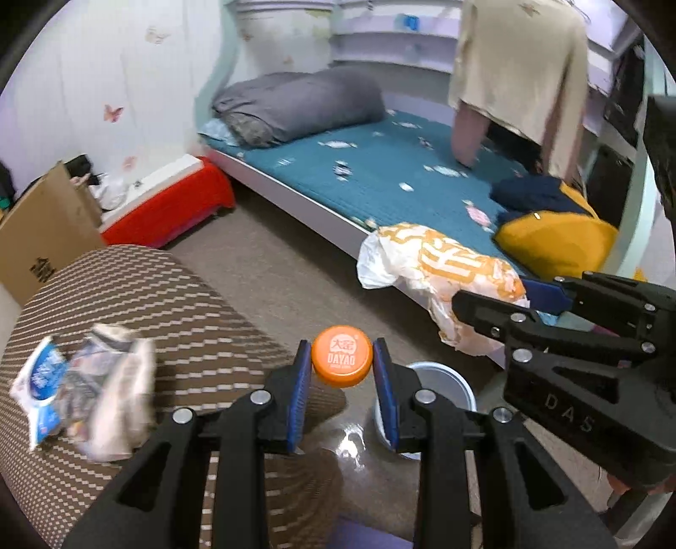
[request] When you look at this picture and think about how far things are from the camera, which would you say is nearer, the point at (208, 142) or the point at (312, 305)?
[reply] In the depth comparison of the point at (208, 142) and the point at (312, 305), the closer one is the point at (312, 305).
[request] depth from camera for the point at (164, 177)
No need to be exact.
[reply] Judging by eye, the point at (164, 177) is 1094 millimeters from the camera.
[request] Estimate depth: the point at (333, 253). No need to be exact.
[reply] The distance from the camera to the point at (333, 253) is 1219 millimeters.
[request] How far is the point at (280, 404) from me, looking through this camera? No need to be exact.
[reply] Measured from the camera, the point at (280, 404) is 74 millimeters away.
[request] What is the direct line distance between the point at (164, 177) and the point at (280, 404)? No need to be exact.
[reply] Straight-line distance, the point at (164, 177) to the point at (280, 404): 1513 millimeters.
